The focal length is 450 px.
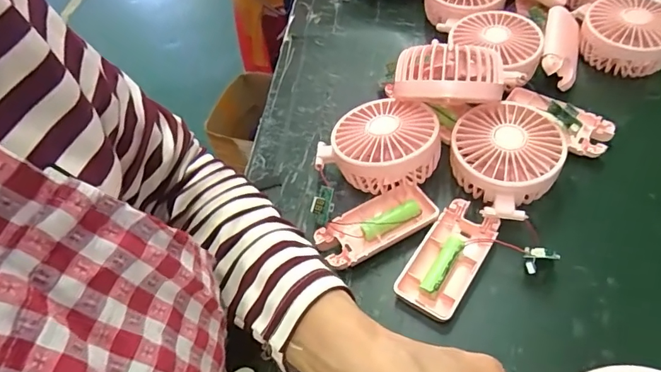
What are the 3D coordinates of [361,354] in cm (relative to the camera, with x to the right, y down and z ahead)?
(1.7, 8.4, 22.2)

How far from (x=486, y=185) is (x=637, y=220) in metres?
0.125

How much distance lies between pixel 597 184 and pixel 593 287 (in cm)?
9.5

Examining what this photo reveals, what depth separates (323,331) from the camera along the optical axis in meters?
0.240

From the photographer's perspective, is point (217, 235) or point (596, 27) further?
point (596, 27)

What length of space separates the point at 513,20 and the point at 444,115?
125 mm

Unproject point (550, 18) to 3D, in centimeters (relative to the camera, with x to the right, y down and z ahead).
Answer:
(22.1, -16.7, 42.9)

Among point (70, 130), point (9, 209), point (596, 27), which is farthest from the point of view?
point (596, 27)

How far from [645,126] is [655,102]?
0.036 m

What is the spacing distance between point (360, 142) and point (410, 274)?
0.112 m

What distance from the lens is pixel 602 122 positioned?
0.377 meters

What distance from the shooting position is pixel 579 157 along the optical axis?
1.214 ft

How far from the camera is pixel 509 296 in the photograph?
0.316 meters

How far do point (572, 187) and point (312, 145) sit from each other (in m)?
0.233

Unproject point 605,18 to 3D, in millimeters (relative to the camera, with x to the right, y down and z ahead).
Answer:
(272, -165, 419)

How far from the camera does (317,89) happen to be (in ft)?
1.559

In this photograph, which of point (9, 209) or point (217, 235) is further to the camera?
point (217, 235)

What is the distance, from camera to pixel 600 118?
0.378m

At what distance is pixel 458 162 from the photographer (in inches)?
13.60

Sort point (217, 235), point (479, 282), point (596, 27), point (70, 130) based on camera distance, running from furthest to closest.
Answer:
point (596, 27) > point (479, 282) > point (217, 235) > point (70, 130)

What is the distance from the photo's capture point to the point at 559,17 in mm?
429

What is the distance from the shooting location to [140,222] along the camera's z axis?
0.639ft

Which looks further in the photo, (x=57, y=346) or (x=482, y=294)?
(x=482, y=294)
